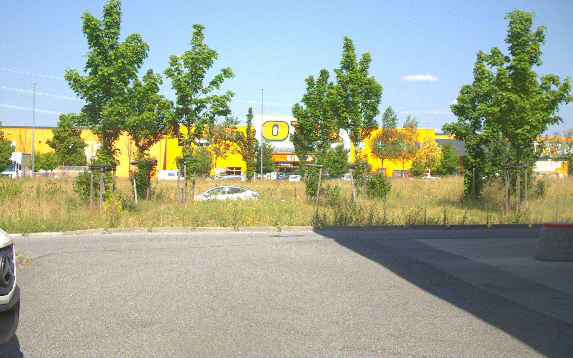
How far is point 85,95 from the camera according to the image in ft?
101

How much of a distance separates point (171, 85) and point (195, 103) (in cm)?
306

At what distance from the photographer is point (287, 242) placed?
22012 mm

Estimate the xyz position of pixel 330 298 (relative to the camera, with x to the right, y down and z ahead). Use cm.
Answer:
(56, 147, 1232)

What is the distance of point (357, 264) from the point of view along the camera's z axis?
54.5ft

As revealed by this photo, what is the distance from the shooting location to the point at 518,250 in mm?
19637

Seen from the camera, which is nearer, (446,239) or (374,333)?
(374,333)

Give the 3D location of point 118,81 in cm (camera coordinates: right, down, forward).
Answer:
(-490, -275, 3008)

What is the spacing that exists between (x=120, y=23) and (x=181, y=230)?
7767 mm

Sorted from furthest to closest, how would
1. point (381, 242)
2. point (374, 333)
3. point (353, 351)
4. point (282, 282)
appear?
point (381, 242) → point (282, 282) → point (374, 333) → point (353, 351)

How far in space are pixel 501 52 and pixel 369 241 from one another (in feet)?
41.6

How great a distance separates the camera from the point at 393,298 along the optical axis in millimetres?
12254

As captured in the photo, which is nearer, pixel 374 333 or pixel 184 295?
pixel 374 333

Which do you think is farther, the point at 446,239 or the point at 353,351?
the point at 446,239

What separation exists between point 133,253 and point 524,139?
19.3 meters

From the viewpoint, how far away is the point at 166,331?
959cm

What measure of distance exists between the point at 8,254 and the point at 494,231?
2061 centimetres

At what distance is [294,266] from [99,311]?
556cm

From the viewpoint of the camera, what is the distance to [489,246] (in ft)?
67.7

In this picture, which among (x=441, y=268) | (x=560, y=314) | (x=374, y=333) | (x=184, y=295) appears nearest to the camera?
(x=374, y=333)

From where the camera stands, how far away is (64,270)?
15.5m

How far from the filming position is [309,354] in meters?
8.59

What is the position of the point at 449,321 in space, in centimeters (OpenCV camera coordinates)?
(165, 145, 1022)
